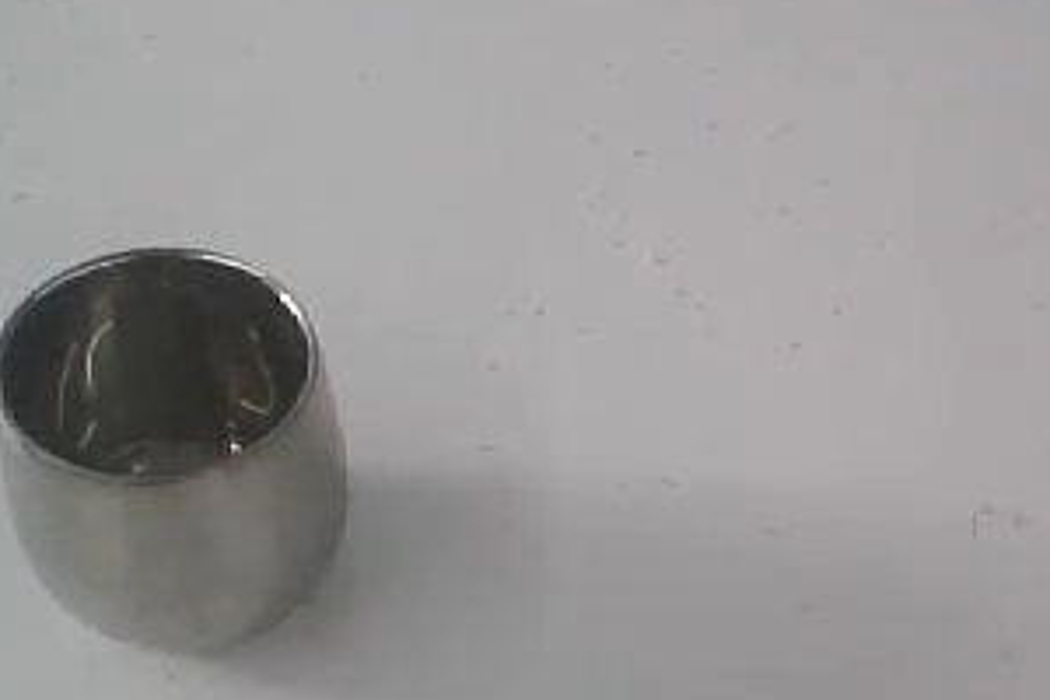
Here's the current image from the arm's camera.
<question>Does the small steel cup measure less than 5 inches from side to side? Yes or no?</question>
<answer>Yes</answer>
